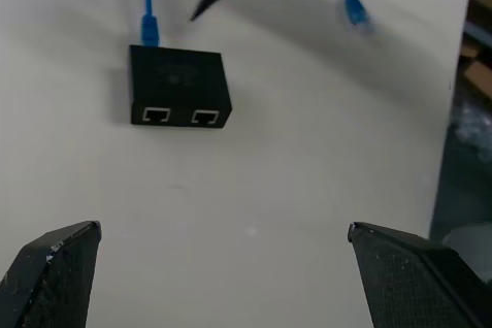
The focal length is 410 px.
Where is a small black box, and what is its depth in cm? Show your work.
Pixel: (178, 89)
Endpoints: (131, 85), (227, 89)
Span in the image = sqrt((227 - 131)^2 + (89 - 85)^2) = 96 px
Physical span: about 4.8 cm
Depth = focal length * physical span / span in the image = 410 * 4.8 / 96 = 20.5 cm
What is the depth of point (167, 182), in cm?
19.0
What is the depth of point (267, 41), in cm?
25.2
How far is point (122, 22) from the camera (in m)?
0.230
